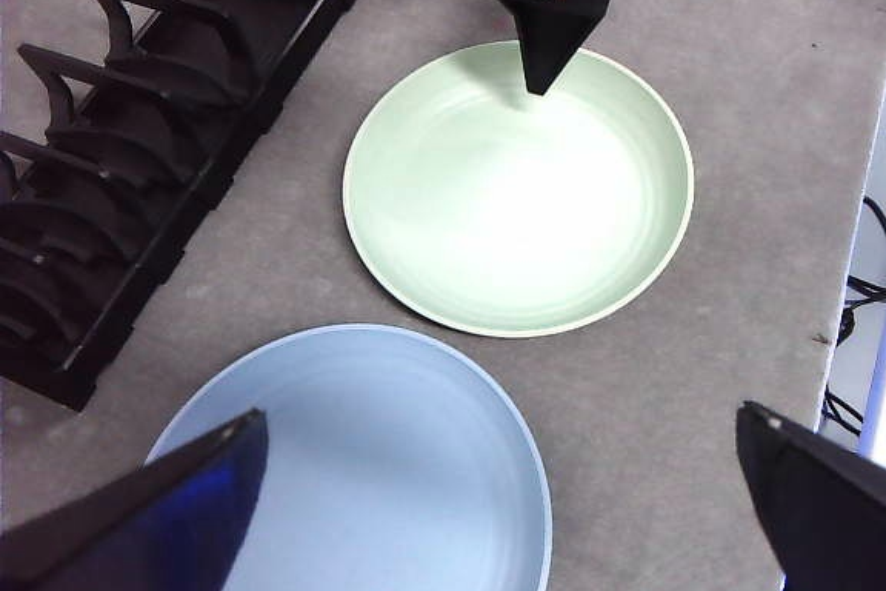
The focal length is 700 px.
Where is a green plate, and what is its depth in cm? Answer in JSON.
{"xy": [514, 202], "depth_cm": 41.8}
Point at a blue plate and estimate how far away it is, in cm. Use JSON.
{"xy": [368, 500], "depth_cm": 34.4}
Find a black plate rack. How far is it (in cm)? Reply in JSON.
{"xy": [137, 150], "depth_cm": 42.0}
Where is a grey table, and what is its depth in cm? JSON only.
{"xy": [768, 150], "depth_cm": 42.3}
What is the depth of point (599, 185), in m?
0.420
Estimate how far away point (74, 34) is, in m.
0.501
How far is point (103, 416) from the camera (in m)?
0.378
